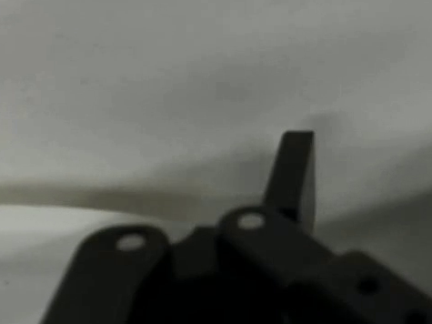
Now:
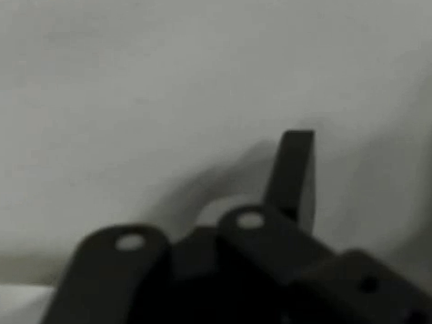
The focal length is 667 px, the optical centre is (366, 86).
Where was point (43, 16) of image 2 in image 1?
[251, 20]
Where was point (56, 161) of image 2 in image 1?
[229, 134]
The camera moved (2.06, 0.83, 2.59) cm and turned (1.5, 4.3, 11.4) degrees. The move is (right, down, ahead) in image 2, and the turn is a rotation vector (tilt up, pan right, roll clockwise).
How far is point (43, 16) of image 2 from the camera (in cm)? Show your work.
In image 1: (251, 20)
Lens distortion: small
Without the rotation = (251, 20) rotated by (-1.5, -4.3, -11.4) degrees = (190, 66)
Shift in x = 190 − 43 = 147 px
Pixels from centre = 190 − 366 = -176 px
Depth = (focal length × move right − pixels from centre × move ahead) ÷ shift = (667 × 2.06 − (-176) × 2.59) ÷ 147 = (1374.02 − (-455.84)) ÷ 147 = 1829.86 ÷ 147 = 12.4 cm
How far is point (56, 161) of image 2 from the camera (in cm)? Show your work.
In image 1: (229, 134)
Lens distortion: small
Without the rotation = (229, 134) rotated by (-1.5, -4.3, -11.4) degrees = (190, 184)
Shift in x = 190 − 56 = 134 px
Pixels from centre = 190 − 366 = -176 px
Depth = (focal length × move right − pixels from centre × move ahead) ÷ shift = (667 × 2.06 − (-176) × 2.59) ÷ 134 = (1374.02 − (-455.84)) ÷ 134 = 1829.86 ÷ 134 = 13.7 cm
